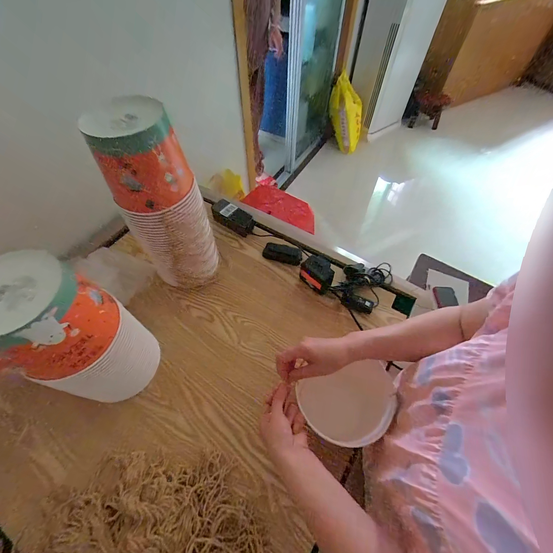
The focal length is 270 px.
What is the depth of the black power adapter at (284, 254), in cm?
75.2
